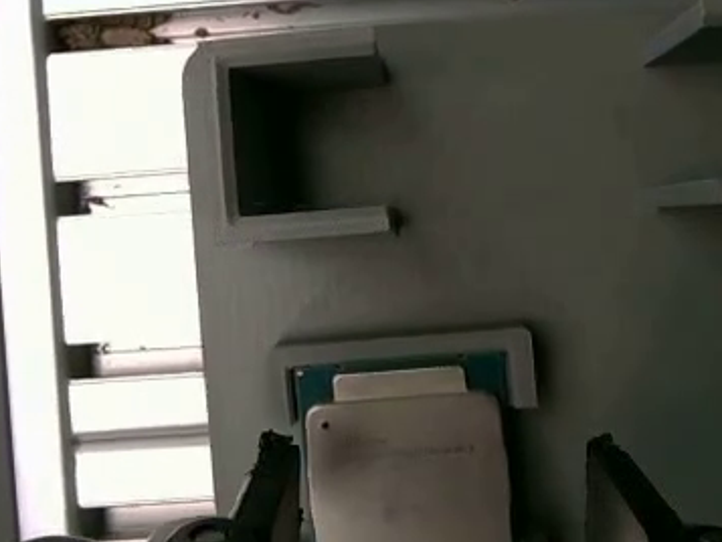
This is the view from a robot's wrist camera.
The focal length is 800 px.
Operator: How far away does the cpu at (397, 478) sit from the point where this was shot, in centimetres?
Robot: 17.5 centimetres
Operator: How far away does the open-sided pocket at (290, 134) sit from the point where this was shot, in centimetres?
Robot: 18.6 centimetres
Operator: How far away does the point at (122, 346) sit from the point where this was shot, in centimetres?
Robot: 20.1 centimetres
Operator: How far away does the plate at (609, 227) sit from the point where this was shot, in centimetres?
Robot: 18.2 centimetres
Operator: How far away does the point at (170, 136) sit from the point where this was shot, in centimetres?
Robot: 19.4 centimetres
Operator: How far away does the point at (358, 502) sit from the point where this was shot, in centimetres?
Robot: 17.6 centimetres
